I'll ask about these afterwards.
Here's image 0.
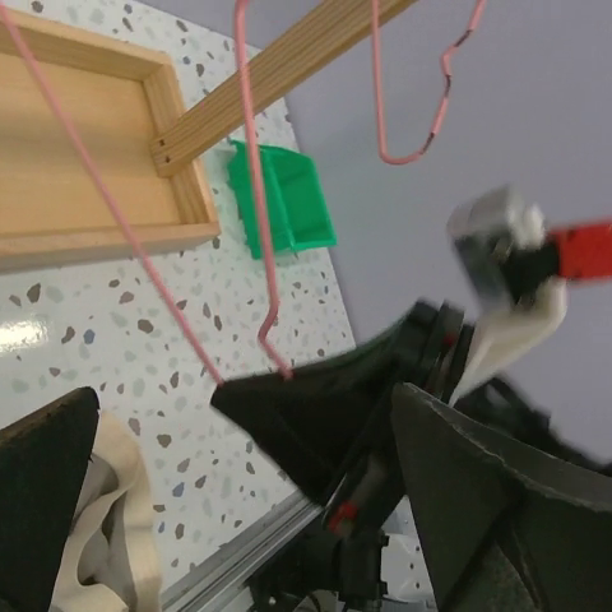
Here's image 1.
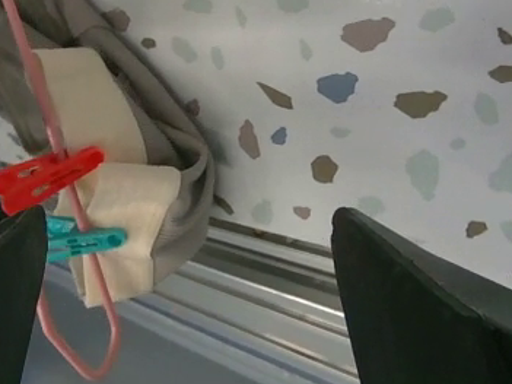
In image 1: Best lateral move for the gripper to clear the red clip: right.
